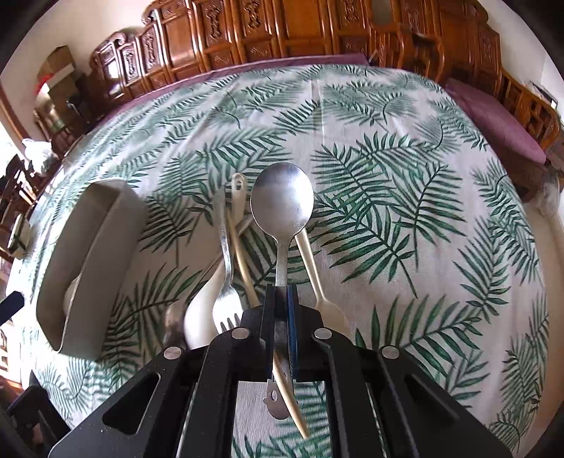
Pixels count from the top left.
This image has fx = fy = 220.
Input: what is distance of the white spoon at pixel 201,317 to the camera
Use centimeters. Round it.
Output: 13
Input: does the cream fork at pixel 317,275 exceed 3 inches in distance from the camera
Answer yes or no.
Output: yes
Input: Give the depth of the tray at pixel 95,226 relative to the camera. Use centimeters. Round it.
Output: 23
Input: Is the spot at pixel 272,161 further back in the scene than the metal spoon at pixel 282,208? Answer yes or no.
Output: yes
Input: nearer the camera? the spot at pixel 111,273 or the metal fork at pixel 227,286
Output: metal fork at pixel 227,286
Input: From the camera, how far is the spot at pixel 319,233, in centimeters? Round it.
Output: 18
